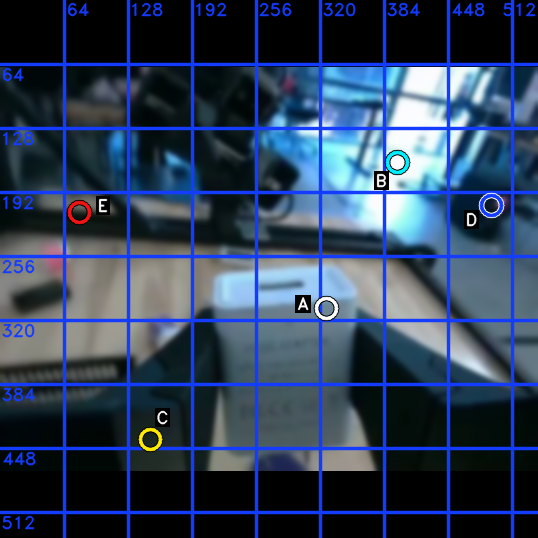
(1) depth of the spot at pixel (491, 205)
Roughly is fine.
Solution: 128 inches
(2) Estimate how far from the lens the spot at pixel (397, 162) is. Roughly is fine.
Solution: 184 inches
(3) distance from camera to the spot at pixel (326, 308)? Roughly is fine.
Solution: 3 inches
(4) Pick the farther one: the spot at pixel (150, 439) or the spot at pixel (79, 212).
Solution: the spot at pixel (79, 212)
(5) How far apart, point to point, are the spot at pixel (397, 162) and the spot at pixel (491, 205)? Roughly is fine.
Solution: 66 inches
